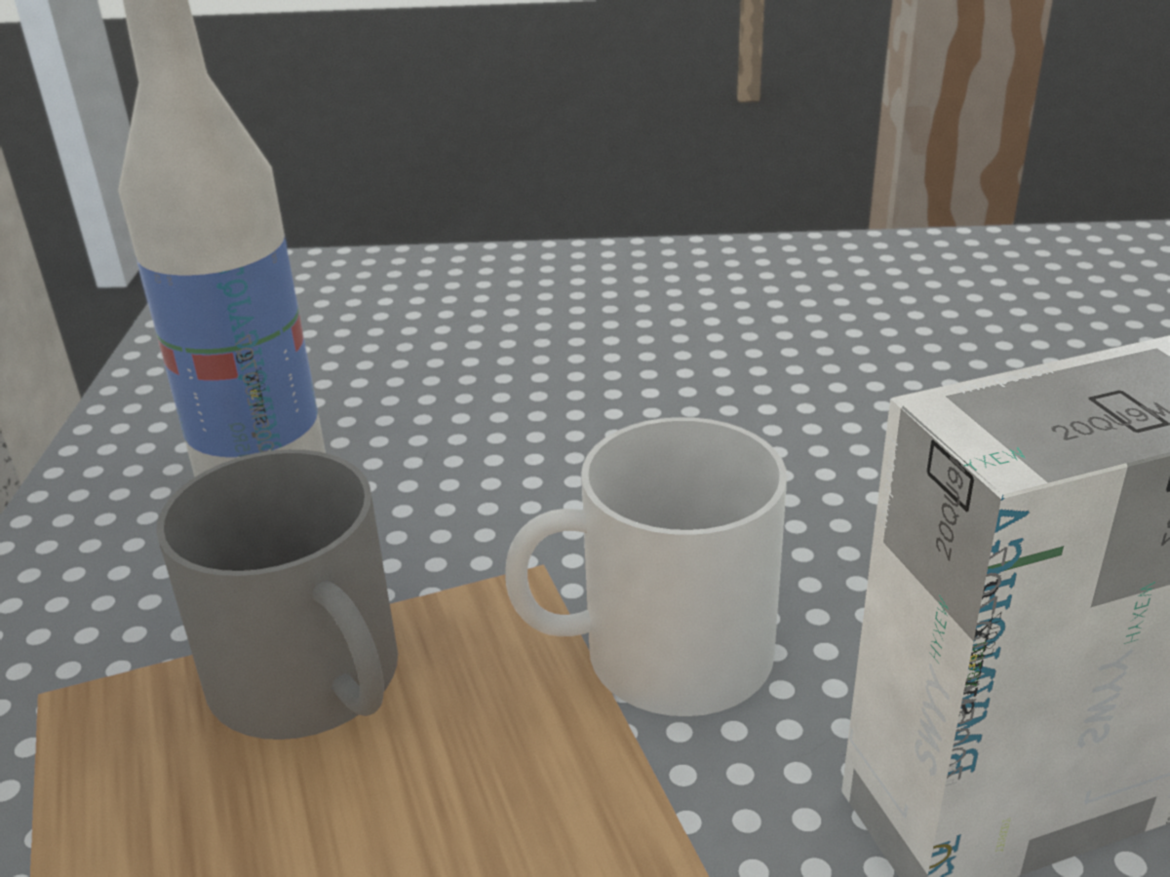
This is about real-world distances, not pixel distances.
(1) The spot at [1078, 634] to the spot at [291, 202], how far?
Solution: 277.4 cm
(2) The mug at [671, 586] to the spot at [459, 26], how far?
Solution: 418.5 cm
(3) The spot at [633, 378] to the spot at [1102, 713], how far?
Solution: 42.1 cm
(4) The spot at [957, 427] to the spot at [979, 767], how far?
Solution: 12.4 cm
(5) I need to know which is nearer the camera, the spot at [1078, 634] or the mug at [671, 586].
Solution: the spot at [1078, 634]
